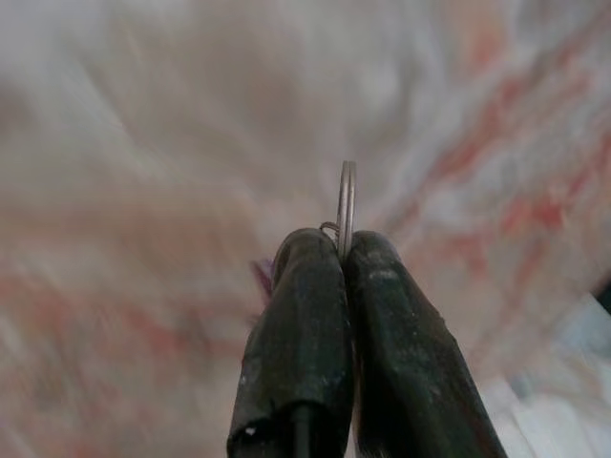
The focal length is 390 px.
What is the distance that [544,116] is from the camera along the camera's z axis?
24.7 cm

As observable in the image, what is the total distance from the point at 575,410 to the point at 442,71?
36.71 inches

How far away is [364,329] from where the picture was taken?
64 millimetres

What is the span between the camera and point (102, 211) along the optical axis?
183mm

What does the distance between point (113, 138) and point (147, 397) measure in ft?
0.780

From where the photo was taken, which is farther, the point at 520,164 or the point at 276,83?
the point at 520,164

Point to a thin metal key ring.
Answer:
[346,195]

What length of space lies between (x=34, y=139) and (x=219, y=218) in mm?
89

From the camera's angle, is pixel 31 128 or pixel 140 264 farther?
pixel 140 264

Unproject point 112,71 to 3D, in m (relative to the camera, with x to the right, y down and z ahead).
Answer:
(-0.073, -0.057, 0.145)

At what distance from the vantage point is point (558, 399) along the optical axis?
815 mm

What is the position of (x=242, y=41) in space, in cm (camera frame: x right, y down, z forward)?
(-2.5, -7.3, 15.3)

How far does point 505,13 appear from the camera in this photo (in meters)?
0.186

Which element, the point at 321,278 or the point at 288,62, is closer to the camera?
the point at 321,278

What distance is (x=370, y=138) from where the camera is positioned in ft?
0.683

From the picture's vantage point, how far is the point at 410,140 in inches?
8.63

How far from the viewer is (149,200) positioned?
0.188 meters

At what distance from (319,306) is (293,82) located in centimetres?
13.4
